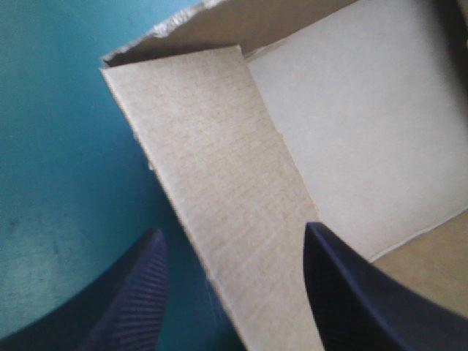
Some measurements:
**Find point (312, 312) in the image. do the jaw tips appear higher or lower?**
Higher.

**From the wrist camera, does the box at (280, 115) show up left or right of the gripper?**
Right.

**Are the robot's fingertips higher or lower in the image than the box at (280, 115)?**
Lower.

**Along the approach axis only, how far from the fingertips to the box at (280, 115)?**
About 17.1cm.

